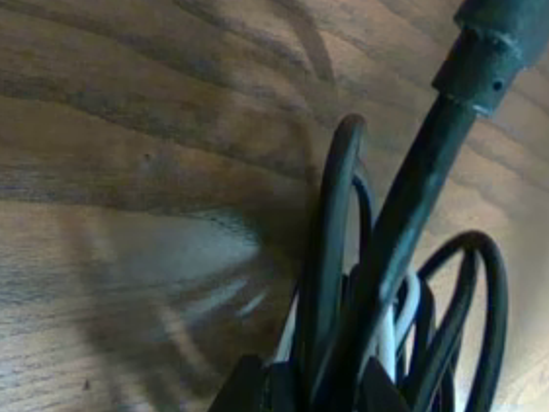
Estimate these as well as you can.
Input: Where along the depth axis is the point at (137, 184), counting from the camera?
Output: 121 mm
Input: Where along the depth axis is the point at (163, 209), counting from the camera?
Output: 130 mm
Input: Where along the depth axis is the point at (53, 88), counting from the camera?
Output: 99 mm
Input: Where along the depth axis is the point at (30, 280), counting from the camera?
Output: 114 mm
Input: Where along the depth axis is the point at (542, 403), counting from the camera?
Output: 748 mm
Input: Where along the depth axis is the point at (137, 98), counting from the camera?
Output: 112 mm
